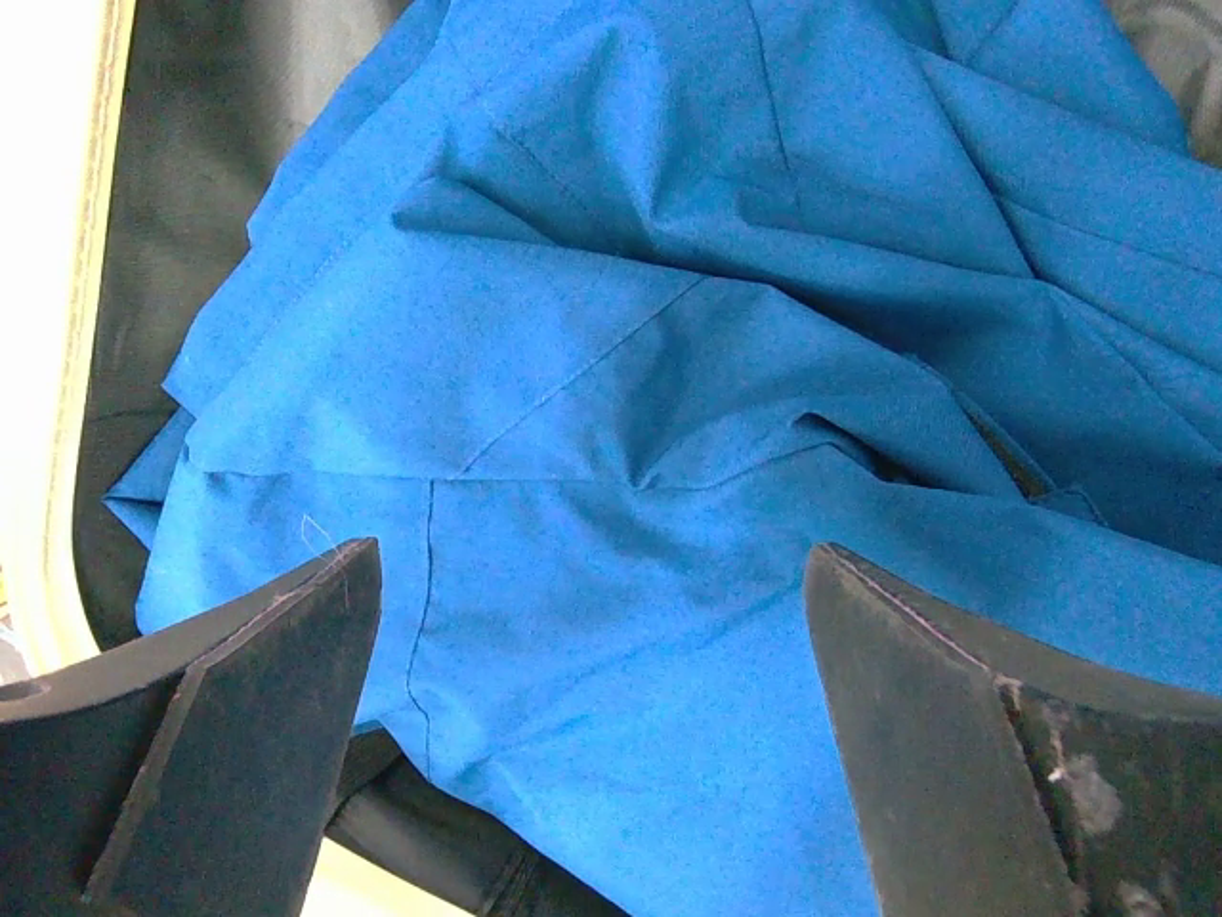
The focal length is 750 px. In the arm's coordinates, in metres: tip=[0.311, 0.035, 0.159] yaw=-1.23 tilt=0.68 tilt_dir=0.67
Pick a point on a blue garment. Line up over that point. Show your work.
Blue garment: at (625, 304)
Where the gripper would land: (645, 488)
Error right in the picture ≈ -0.006 m
Error up in the picture ≈ 0.048 m
Picture right, in the arm's axes = (cos(yaw), sin(yaw)) = (cos(-1.23), sin(-1.23)) = (0.334, -0.942)
Picture up, in the arm's axes = (-sin(yaw), cos(yaw)) = (0.942, 0.334)
Move = error right × picture right + error up × picture up = -0.006 × (0.334, -0.942) + 0.048 × (0.942, 0.334) = (0.043, 0.022) m
Target = tip + move = (0.311, 0.035) + (0.043, 0.022) = (0.354, 0.057) m
Distance to move = √(0.043² + 0.022²) = 0.048 m
Lined up before moving (within 0.02 m)? 0.048 ≥ 0.02, so no
